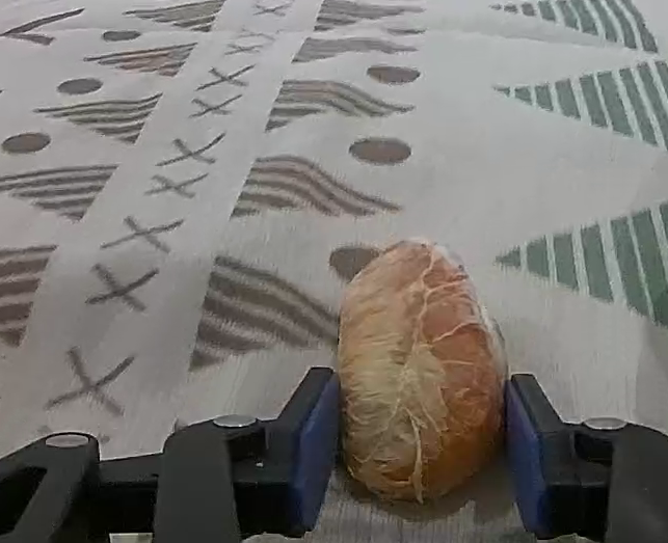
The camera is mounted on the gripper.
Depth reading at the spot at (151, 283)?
From the viewpoint of this photo, the spot at (151, 283) is 19.8cm away.
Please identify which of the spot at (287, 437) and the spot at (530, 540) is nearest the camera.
Comparing the spot at (287, 437) and the spot at (530, 540), the smaller distance from the camera belongs to the spot at (287, 437).
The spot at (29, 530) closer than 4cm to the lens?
no
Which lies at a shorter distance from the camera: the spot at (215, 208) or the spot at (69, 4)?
Depth-wise, of the spot at (215, 208) and the spot at (69, 4), the nearer is the spot at (215, 208).
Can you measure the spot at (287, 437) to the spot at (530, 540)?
The spot at (287, 437) and the spot at (530, 540) sit about 6.8cm from each other.
